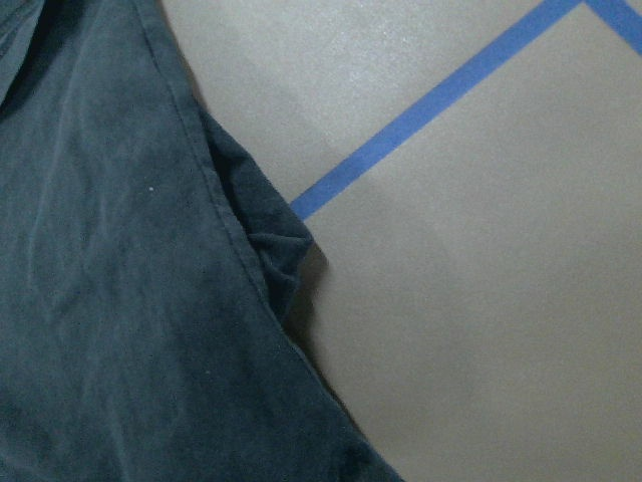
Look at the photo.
- Which sits further from the lens, point [598, 363] or point [316, 233]?
= point [316, 233]
- I want to know how far point [452, 112] is from the camera. (Unit: cm) Leave out the unit.
= 18.4
- Is point [17, 373] or point [356, 315] the nearer one?
= point [356, 315]
- Where along the depth axis is point [384, 404], counting from the camera? (Unit: cm) Leave out the unit.
= 17.8
- Looking at this photo, what's the depth of point [413, 234]? (Unit: cm) Leave out the unit.
= 18.2
